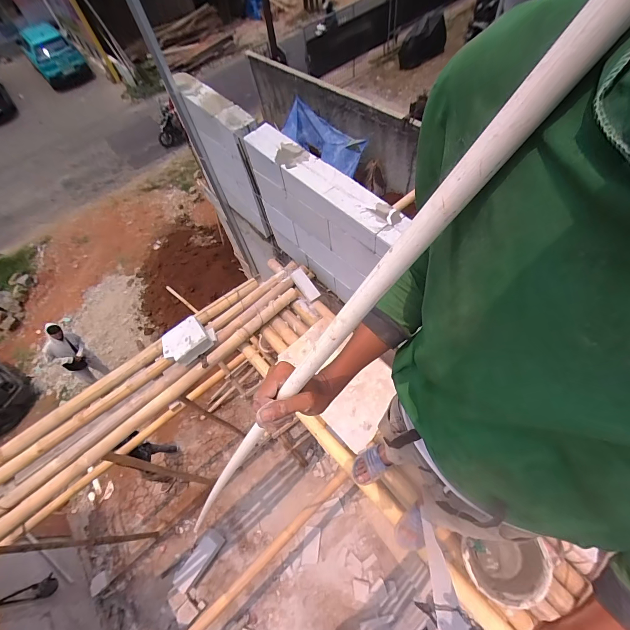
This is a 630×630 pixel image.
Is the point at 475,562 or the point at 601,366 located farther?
the point at 475,562

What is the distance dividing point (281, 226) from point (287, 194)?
1.105 feet

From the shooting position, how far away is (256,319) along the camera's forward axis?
1742 mm

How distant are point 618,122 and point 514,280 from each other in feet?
0.307

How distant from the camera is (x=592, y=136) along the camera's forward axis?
0.160m

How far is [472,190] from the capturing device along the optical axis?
20.3 cm

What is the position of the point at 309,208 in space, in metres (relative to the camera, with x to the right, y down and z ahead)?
(-0.026, -0.494, 1.493)

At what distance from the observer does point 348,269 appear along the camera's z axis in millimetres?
1598

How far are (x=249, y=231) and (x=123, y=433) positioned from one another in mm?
1643

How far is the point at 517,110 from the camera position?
0.172 meters

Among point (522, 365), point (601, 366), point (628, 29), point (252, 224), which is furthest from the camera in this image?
point (252, 224)

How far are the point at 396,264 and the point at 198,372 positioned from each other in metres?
1.554

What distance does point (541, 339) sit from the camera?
0.719 feet

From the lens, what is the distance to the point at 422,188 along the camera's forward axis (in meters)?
0.269

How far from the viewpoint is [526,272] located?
208 millimetres

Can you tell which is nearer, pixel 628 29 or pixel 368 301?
pixel 628 29

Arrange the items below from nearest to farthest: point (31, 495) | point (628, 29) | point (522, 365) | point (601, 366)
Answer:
point (628, 29)
point (601, 366)
point (522, 365)
point (31, 495)

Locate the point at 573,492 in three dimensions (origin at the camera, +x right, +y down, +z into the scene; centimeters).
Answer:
(22.8, 15.6, 28.4)

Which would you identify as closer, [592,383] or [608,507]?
[592,383]

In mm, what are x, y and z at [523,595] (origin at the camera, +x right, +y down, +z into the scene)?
(654, 880, 1013)

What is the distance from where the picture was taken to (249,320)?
5.690ft

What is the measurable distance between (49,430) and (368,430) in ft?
4.908

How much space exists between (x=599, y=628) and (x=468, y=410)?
318 mm
